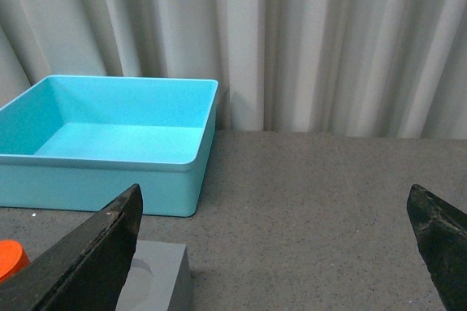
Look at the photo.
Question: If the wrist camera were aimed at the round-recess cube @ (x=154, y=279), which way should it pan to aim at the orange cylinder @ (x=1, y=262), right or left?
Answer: left

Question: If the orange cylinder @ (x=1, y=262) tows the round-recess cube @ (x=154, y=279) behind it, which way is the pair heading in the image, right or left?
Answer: left

